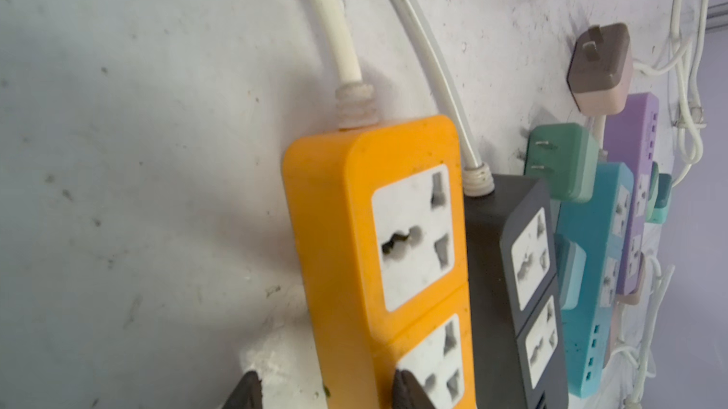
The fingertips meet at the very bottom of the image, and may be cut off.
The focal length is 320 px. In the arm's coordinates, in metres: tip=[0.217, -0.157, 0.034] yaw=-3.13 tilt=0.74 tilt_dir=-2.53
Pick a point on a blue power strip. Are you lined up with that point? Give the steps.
Blue power strip: at (592, 222)
Spot straight below the gripper: (291, 362)
Offset right in the image: about 0.233 m
Offset up in the image: about 0.030 m
Image right, in the arm's axes = (cos(yaw), sin(yaw)) = (cos(-3.13), sin(-3.13)) = (-1.000, -0.012)
Image up, in the arm's axes = (-sin(yaw), cos(yaw)) = (0.012, -1.000)
Move = offset right * image right + offset up * image up = 0.233 * (-1.000, -0.012) + 0.030 * (0.012, -1.000) = (-0.233, -0.033) m
Target = tip + move = (0.217, -0.157) + (-0.233, -0.033) = (-0.016, -0.190) m
Distance to move = sqrt((-0.233)^2 + (-0.033)^2) = 0.235 m
Lined up (within 0.02 m)? 0.235 >= 0.02, so no
